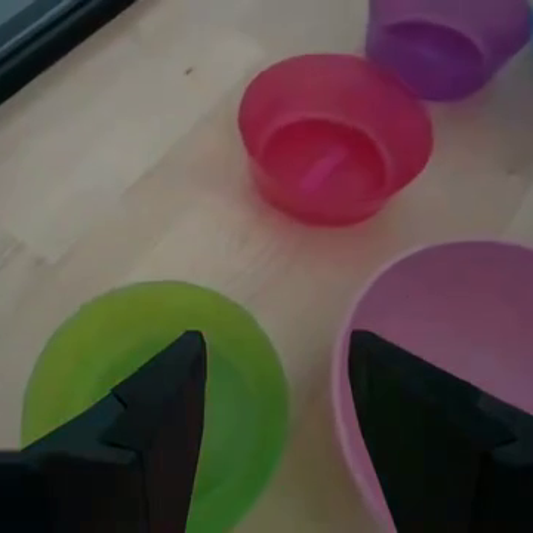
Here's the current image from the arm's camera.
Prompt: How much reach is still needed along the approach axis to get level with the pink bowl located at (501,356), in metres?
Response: about 0.135 metres

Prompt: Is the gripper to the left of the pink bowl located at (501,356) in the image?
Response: yes

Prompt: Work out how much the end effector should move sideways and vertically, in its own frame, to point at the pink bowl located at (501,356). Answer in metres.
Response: 0.135 metres right / 0.078 metres down

